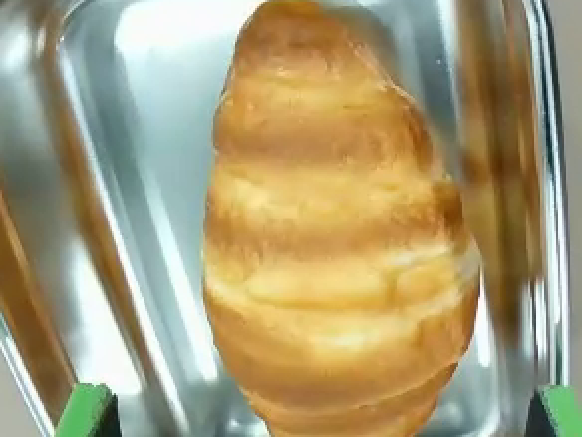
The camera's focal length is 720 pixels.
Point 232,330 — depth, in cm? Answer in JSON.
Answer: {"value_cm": 16.6}
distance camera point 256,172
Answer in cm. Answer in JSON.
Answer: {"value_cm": 15.6}
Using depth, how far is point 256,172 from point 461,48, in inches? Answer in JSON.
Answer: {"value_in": 2.3}
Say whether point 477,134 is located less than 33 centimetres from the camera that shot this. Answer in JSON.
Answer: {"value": true}
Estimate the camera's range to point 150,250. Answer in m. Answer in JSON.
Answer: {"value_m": 0.205}
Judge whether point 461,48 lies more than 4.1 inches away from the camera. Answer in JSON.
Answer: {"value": true}
